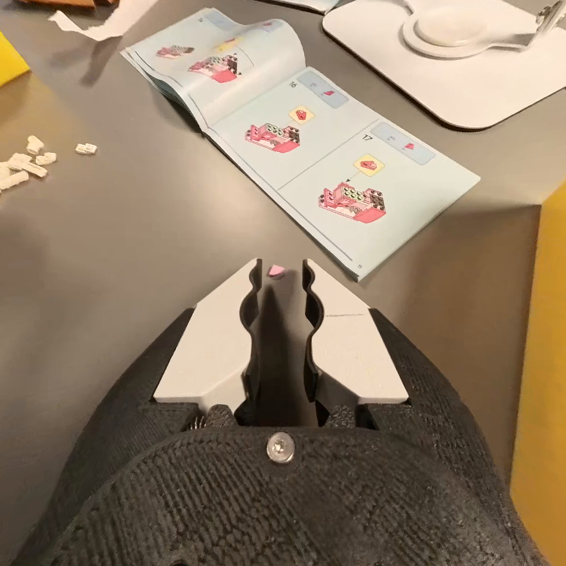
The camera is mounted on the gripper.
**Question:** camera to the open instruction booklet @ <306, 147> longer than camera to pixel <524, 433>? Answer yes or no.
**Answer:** Yes

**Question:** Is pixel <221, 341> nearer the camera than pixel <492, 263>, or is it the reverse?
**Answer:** Should be pixel <221, 341>.

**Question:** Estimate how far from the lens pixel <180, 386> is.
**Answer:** Looks like 6.7 cm.

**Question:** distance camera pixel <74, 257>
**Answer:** It's roughly 18.3 cm from the lens.

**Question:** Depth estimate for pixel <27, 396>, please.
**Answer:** 14.8 cm from the camera.

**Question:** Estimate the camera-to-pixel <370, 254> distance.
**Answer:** Depth: 16.0 cm.

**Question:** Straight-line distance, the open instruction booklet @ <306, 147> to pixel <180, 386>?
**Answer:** Around 20.3 cm.

